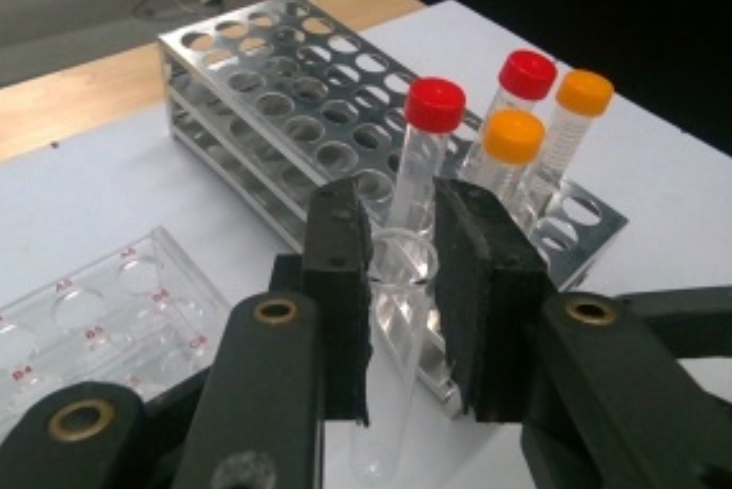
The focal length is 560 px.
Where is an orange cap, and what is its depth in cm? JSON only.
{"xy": [587, 90], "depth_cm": 22.5}
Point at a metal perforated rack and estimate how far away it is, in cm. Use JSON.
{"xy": [285, 88], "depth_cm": 28.8}
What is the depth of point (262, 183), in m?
0.313
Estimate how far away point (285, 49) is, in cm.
31.2
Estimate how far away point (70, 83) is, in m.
0.418
